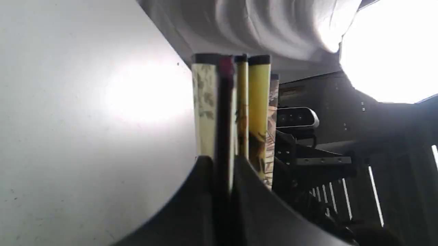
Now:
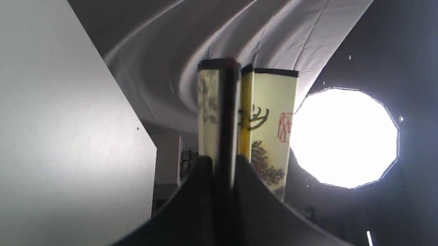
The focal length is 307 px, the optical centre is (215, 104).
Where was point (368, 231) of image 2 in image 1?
[433, 146]
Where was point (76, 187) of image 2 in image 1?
[123, 122]
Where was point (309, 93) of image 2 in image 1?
[360, 6]
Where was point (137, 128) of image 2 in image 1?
[177, 64]
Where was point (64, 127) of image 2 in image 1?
[95, 60]
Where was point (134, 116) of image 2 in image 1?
[172, 51]
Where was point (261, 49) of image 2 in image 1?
out of view
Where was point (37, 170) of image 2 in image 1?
[75, 105]
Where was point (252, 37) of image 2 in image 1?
out of view
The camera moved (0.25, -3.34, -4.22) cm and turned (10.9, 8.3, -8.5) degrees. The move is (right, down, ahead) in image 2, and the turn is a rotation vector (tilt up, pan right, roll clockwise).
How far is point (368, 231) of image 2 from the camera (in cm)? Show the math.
In image 1: (433, 146)
Lens distortion: small
With the camera's turn undone = (433, 146) rotated by (-10.9, -8.3, 8.5) degrees = (369, 230)
Shift in x = 369 - 368 = 1 px, too small to triangulate
Depth by eye ≈ 441.0 cm
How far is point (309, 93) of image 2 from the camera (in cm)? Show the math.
In image 1: (360, 6)
Lens distortion: small
With the camera's turn undone = (360, 6) rotated by (-10.9, -8.3, 8.5) degrees = (312, 88)
Shift in y = 88 - 93 = -5 px, too small to triangulate
Depth by eye ≈ 286.7 cm
